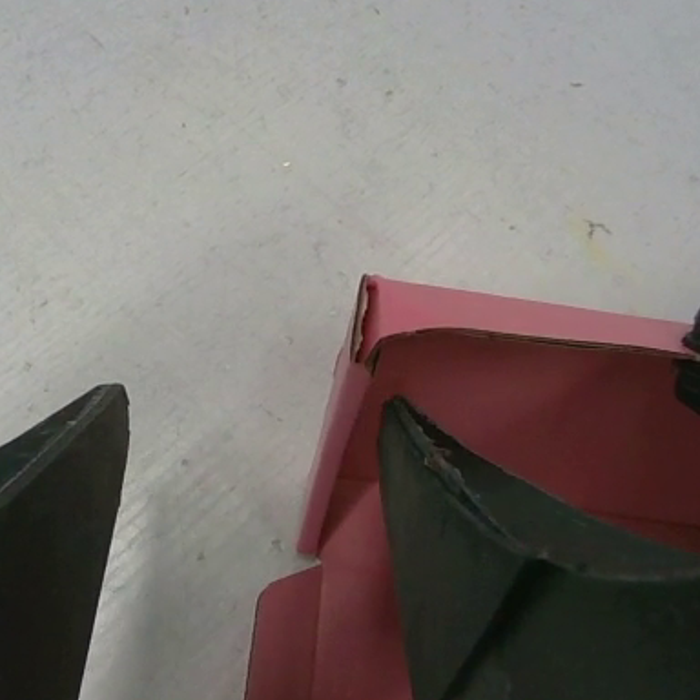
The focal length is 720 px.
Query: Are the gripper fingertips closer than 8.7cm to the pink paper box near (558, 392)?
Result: yep
